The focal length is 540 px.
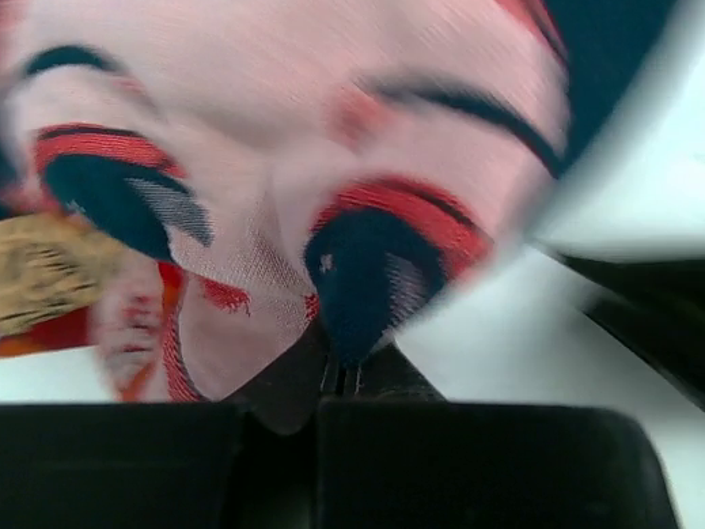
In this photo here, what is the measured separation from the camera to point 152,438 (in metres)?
0.034

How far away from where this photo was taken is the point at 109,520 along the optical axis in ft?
0.103

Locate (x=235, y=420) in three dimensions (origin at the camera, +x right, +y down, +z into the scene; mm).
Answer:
(-9, 12, 42)

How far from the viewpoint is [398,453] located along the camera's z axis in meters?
0.033

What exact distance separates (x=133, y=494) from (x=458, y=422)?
0.020m

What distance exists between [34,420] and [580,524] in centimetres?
3.5

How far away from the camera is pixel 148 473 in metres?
0.033

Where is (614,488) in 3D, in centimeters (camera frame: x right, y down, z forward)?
(1.6, 1.3, 3.1)

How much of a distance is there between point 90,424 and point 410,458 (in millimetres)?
21

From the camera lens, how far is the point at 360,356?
102 mm

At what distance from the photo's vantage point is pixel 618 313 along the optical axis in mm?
174

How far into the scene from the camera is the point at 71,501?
0.032m

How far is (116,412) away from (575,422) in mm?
30

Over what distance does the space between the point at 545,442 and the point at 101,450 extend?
0.091ft

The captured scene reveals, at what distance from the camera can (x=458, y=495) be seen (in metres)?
0.031

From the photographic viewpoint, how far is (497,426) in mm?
34

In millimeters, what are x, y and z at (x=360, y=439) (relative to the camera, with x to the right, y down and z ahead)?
(1, 11, 34)
